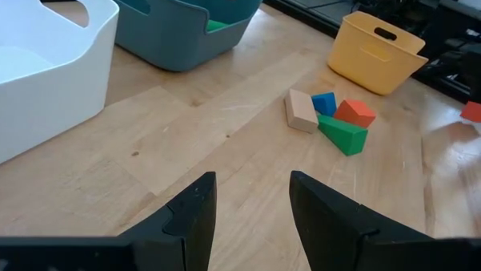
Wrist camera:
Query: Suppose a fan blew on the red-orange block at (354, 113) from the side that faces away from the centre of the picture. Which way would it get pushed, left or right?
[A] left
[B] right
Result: A
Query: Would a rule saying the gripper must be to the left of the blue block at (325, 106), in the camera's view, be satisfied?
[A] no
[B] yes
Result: B
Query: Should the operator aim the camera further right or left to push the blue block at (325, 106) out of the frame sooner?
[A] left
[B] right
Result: A
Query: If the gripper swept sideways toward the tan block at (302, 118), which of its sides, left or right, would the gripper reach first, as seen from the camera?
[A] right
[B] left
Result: B
